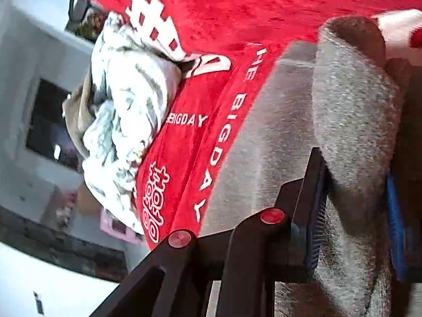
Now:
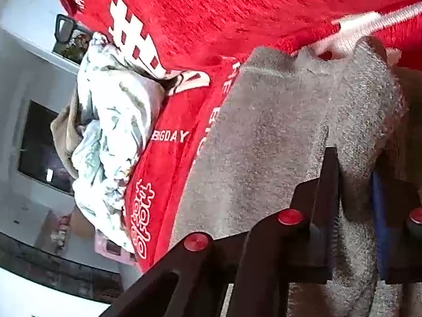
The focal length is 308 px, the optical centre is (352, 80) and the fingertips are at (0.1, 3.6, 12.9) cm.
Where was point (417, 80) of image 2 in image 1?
out of view
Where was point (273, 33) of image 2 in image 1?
[310, 24]
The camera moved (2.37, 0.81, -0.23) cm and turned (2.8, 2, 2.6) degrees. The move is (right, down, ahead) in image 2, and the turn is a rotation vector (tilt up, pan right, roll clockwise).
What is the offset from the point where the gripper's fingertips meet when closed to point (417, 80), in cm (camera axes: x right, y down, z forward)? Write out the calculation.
In image 1: out of view, so can't triangulate
Estimated depth ≈ 17.0 cm
Right of the camera = (x - centre x) · depth / focal length = (417 - 352) · 17.0 / 308 = 3.6 cm
Down from the camera = (y - centre y) · depth / focal length = (80 - 80) · 17.0 / 308 = 0.0 cm
Offset = (right, down, depth) - fingertips = (3.6, 0.0, 17.0) - (0.1, 3.6, 12.9) = (3.5, -3.6, 4.1) cm
If I closed now, would that point be between the fingertips? no
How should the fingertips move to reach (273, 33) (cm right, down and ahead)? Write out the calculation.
In image 1: (310, 24)
Lens distortion: small
Corrected for the turn = (310, 24) rotated by (-2.8, -2, -2.6) degrees = (297, 41)
Disparity in x = 297 - 273 = 24 px
Pixels from centre = 297 - 352 = -55 px
Depth = (focal length · move right - pixels from centre · move ahead) / disparity = (308 · 2.37 - (-55) · (-0.23)) / 24 = (729.96 - 12.65) / 24 = 717.31 / 24 = 29.9 cm
Right of the camera ≈ -7.9 cm
Down from the camera ≈ -4.7 cm
Offset = (right, down, depth) - fingertips = (-7.9, -4.7, 29.9) - (0.1, 3.6, 12.9) = (-8.0, -8.3, 17.0) cm
If I closed now, would that point be between the fingertips? no
